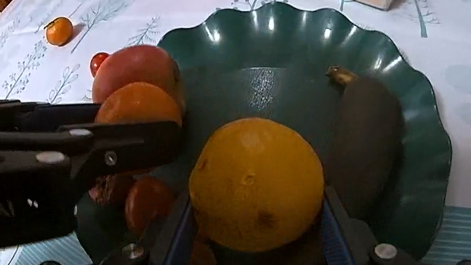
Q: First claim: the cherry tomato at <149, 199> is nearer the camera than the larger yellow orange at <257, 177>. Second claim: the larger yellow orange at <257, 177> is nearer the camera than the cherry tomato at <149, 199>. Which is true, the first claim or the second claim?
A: The second claim
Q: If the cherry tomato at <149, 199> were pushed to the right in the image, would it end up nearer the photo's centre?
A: Yes
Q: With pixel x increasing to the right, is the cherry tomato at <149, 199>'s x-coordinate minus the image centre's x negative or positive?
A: Negative
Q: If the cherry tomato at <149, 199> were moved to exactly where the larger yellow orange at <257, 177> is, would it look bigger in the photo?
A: Yes
